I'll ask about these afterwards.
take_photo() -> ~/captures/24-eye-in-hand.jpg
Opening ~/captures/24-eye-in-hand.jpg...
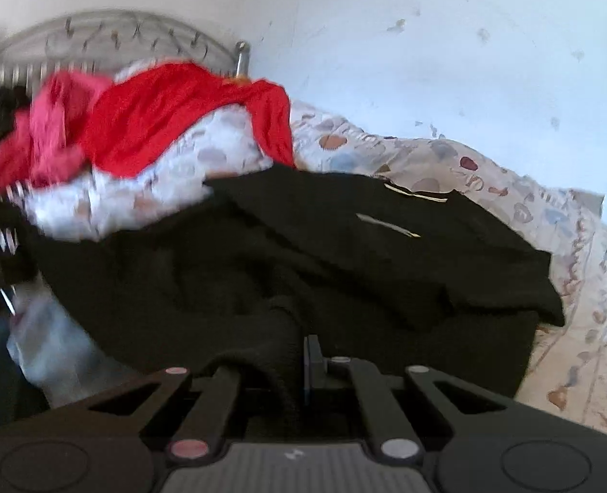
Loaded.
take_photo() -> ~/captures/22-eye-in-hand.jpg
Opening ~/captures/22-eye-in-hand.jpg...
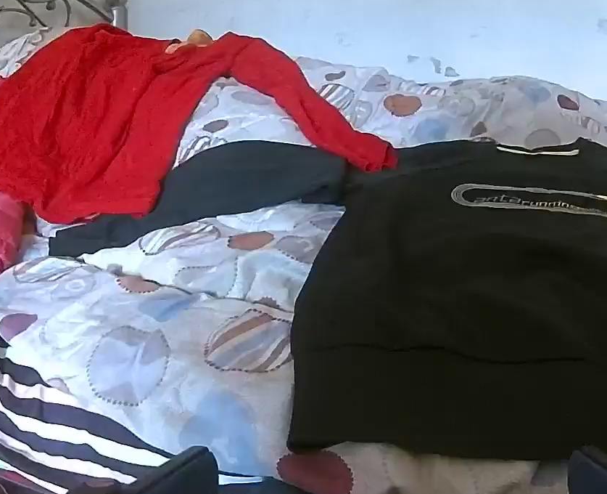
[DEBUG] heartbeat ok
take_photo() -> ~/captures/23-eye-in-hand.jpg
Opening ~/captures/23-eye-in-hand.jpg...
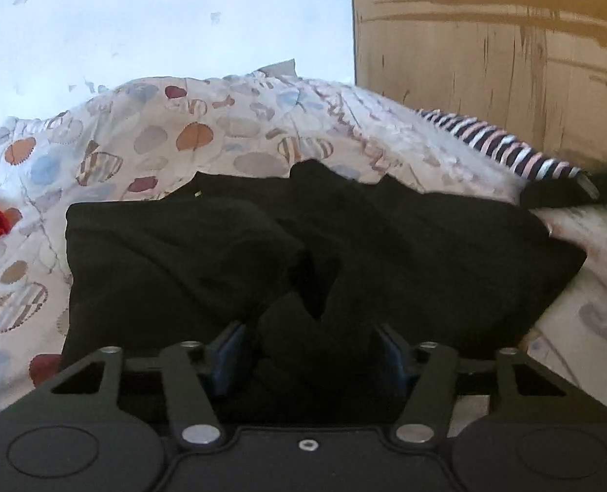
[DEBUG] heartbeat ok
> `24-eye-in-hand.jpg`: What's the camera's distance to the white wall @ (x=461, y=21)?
The estimated depth of the white wall @ (x=461, y=21) from the camera is 1249 mm.
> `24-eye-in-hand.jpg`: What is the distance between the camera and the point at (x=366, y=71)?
The point at (x=366, y=71) sits 1589 mm from the camera.
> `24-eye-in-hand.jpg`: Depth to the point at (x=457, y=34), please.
The point at (x=457, y=34) appears at a camera distance of 1282 mm.
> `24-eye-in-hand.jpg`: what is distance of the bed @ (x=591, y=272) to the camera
Measured from the camera, the bed @ (x=591, y=272) is 443 mm away.
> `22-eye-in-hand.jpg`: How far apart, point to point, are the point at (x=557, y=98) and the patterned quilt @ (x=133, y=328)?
The patterned quilt @ (x=133, y=328) lies at a distance from the point at (x=557, y=98) of about 806 mm.
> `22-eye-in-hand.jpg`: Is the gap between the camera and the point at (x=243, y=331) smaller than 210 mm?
no
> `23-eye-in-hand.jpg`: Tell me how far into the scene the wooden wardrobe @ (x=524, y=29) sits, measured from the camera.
Relative to the camera, the wooden wardrobe @ (x=524, y=29) sits at a depth of 693 mm.
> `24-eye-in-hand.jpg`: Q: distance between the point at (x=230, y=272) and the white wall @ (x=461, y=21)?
From the point at (x=230, y=272) to the white wall @ (x=461, y=21) it is 1577 mm.
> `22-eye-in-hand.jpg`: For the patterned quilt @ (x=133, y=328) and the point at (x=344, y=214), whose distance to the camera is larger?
Of the patterned quilt @ (x=133, y=328) and the point at (x=344, y=214), the one sitting further away is the point at (x=344, y=214).
